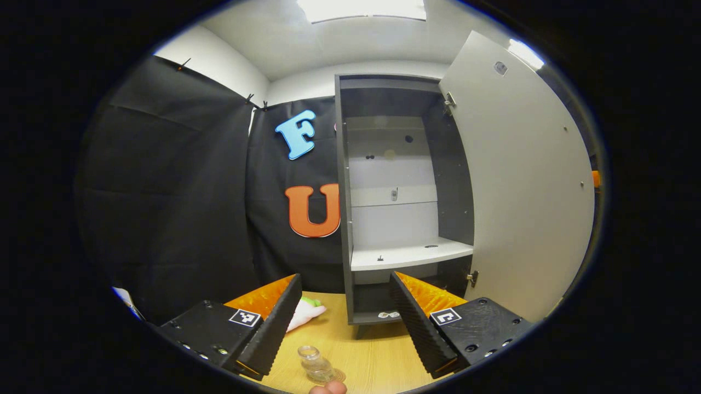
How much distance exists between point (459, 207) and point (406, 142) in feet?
1.24

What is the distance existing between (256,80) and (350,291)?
213.2cm

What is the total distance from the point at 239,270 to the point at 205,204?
0.42 metres

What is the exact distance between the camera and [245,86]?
1.14m

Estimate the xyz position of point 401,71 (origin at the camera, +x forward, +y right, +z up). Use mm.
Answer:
(1263, 525, 1424)

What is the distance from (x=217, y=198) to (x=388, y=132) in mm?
863

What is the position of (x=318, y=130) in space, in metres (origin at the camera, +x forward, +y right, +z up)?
(0.931, -0.173, 0.437)

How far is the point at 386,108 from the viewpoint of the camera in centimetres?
58.9

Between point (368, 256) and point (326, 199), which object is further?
point (326, 199)

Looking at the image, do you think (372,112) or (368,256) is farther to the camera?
(372,112)

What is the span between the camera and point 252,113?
924 millimetres

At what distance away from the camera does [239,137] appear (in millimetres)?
807

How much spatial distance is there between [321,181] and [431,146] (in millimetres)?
546

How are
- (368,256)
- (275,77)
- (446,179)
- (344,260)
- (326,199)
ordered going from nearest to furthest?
1. (344,260)
2. (368,256)
3. (446,179)
4. (326,199)
5. (275,77)

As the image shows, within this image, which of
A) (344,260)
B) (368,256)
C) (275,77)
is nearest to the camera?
(344,260)

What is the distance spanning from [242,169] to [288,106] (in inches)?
22.04

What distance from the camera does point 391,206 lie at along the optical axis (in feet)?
2.11

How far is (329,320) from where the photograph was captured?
52.0cm

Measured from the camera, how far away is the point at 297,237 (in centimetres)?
81.7

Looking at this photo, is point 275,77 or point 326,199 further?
point 275,77

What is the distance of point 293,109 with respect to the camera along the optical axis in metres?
0.97

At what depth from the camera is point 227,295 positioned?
594 millimetres

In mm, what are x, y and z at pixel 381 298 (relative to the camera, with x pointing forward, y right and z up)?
(476, 107, -374)
